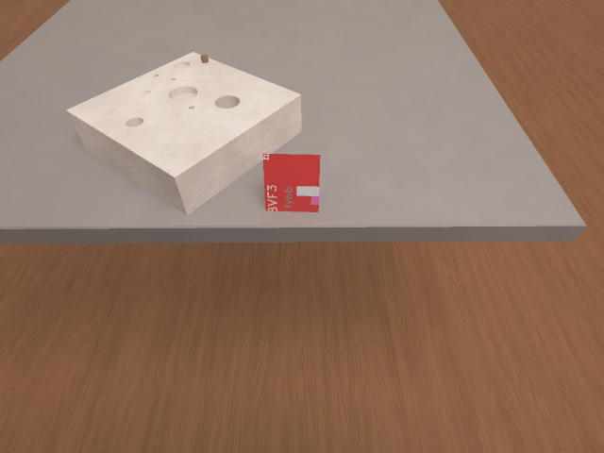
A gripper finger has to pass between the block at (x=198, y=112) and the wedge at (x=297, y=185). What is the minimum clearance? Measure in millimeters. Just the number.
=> 55
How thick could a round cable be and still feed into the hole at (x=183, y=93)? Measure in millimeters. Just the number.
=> 39
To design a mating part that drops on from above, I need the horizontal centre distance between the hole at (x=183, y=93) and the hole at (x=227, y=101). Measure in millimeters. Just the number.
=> 67
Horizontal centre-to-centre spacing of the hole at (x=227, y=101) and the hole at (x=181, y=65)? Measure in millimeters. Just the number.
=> 134
